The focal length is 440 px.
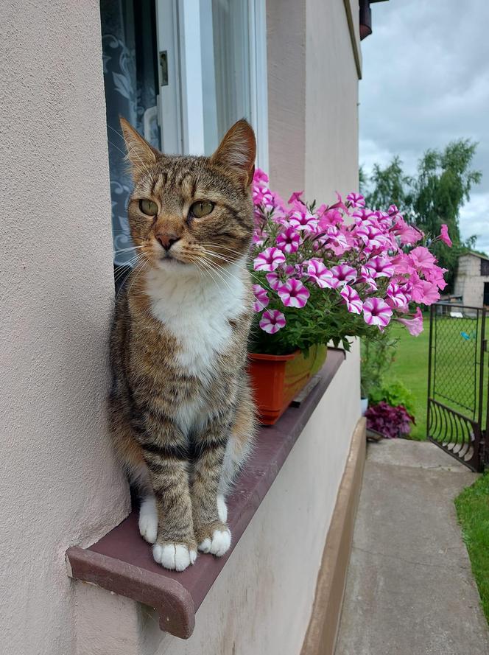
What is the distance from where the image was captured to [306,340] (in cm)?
140

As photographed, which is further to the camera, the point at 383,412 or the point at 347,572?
the point at 383,412

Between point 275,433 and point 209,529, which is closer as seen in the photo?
point 209,529

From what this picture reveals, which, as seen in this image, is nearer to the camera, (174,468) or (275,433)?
(174,468)

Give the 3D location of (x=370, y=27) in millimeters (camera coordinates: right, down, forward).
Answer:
(1201, -2866, 4238)

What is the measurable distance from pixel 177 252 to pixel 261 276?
53cm

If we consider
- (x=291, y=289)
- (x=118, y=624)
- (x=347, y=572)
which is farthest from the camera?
(x=347, y=572)

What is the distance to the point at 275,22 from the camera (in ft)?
6.66

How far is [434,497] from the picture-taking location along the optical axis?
3.97 meters

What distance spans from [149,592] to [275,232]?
41.3 inches

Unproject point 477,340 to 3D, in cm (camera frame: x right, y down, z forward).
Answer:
(244, 13, 465)

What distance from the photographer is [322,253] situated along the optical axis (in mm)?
1420

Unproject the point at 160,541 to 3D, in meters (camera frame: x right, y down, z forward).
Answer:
(-0.15, 0.38, 0.79)

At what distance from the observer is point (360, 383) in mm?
5180

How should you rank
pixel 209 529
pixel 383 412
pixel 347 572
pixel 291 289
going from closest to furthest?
pixel 209 529 < pixel 291 289 < pixel 347 572 < pixel 383 412

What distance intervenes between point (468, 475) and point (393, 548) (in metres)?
1.51

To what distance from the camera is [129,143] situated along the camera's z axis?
977 millimetres

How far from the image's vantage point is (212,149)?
192cm

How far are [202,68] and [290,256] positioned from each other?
2.95 ft

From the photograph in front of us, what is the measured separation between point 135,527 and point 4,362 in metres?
0.44

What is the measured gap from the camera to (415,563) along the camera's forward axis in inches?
124

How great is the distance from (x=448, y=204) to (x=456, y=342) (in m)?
10.0

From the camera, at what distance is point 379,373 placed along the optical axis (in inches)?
231
